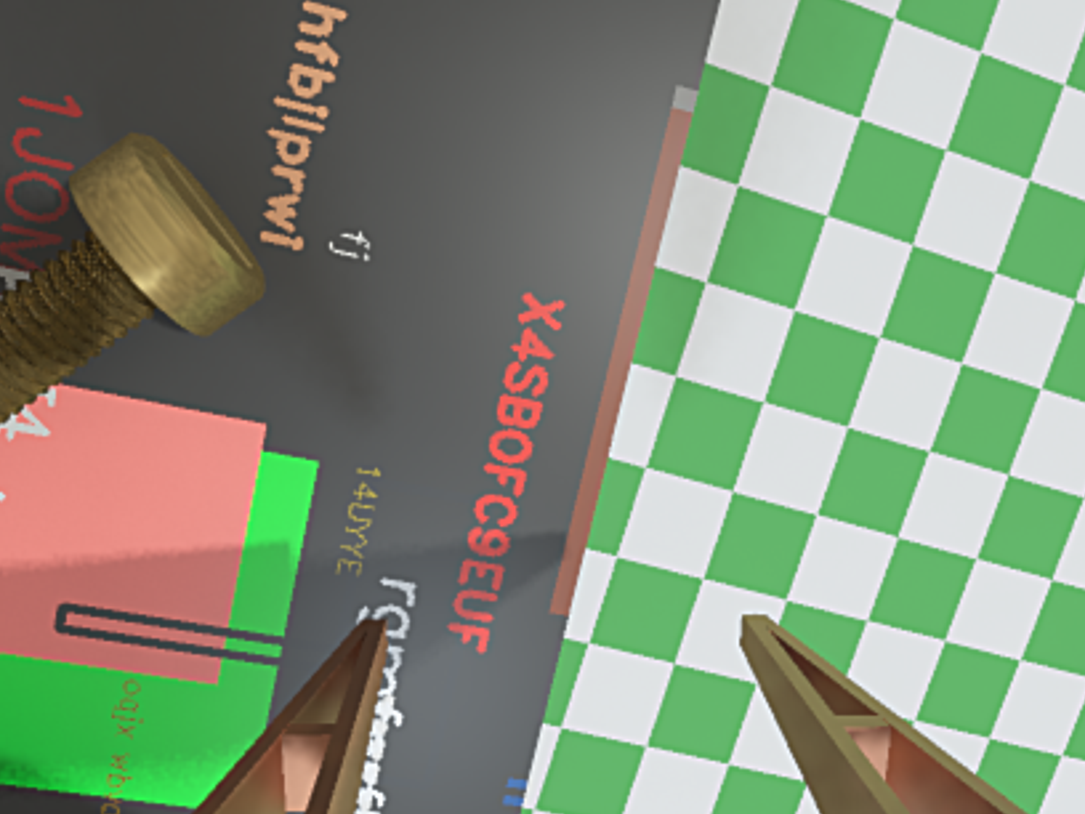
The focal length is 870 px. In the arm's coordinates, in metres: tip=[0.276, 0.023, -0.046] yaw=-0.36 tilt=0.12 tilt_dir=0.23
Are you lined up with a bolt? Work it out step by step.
Bolt: at (41, 328)
Going straight down, the gripper lands at: (522, 532)
Error right in the picture ≈ -0.074 m
Error up in the picture ≈ 0.041 m
Picture right, in the arm's axes = (cos(yaw), sin(yaw)) = (cos(-0.36), sin(-0.36)) = (0.936, -0.352)
Picture up, in the arm's axes = (-sin(yaw), cos(yaw)) = (0.352, 0.936)
Move = error right × picture right + error up × picture up = -0.074 × (0.936, -0.352) + 0.041 × (0.352, 0.936) = (-0.055, 0.064) m
Goal = tip + move = (0.276, 0.023) + (-0.055, 0.064) = (0.221, 0.087) m
Distance to move = √((-0.055)² + 0.064²) = 0.084 m
Lined up (within 0.02 m)? 0.084 ≥ 0.02, so no
